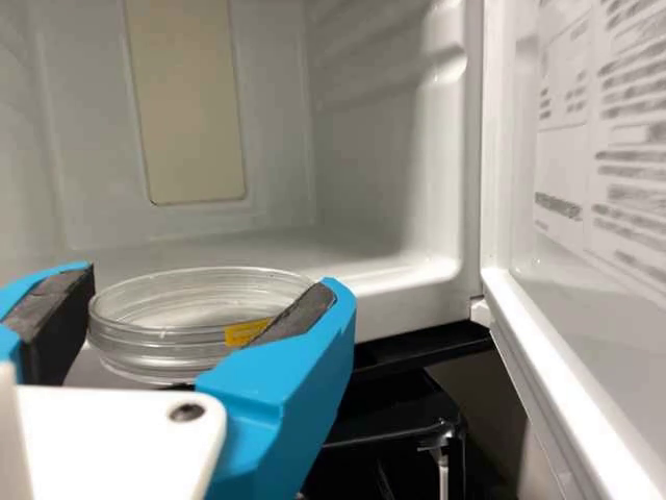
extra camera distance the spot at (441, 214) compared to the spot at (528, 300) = 2.7in.
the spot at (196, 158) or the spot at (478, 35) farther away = The spot at (196, 158).
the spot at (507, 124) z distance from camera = 9.4in.
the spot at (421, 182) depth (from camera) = 11.5in.
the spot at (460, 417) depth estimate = 10.1in.
